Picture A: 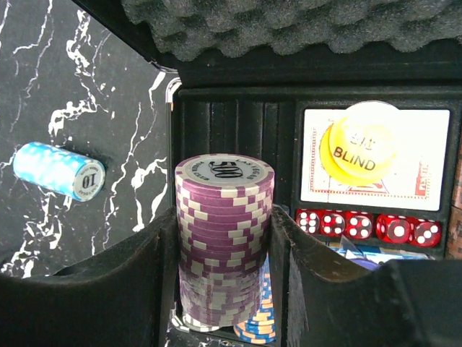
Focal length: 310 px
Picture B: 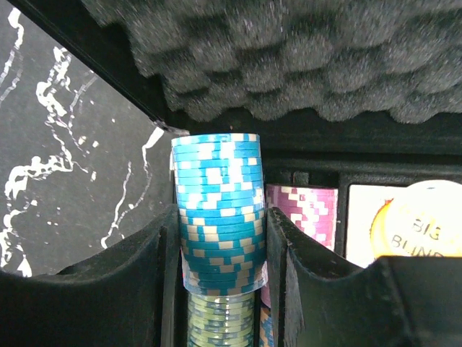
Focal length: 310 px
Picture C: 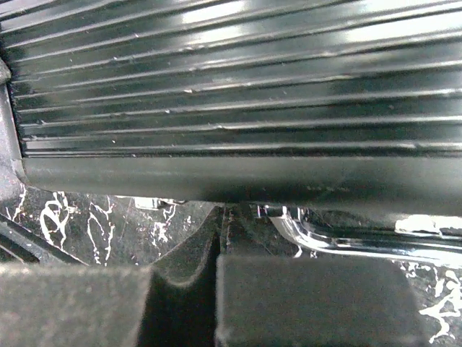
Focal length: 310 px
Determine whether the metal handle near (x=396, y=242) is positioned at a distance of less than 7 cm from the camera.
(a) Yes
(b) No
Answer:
b
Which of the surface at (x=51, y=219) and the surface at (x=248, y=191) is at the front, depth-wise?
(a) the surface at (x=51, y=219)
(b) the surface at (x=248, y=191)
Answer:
b
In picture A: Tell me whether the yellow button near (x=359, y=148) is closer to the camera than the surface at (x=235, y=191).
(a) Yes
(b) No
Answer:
b
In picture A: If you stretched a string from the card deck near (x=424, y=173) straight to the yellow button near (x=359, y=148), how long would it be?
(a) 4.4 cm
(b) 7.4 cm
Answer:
a
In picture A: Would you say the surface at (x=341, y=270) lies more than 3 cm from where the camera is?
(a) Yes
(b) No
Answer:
a
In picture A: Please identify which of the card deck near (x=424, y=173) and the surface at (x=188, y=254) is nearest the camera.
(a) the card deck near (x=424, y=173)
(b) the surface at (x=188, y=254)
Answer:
b
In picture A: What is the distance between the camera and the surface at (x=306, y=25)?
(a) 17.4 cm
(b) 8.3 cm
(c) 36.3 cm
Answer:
a
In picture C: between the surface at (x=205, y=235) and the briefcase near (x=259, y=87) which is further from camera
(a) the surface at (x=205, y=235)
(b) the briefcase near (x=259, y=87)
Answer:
a
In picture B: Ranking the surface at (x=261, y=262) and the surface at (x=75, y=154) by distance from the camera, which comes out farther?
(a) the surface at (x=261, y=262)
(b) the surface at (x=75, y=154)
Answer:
b
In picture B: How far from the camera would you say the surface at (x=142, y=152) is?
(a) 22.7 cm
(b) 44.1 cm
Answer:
a
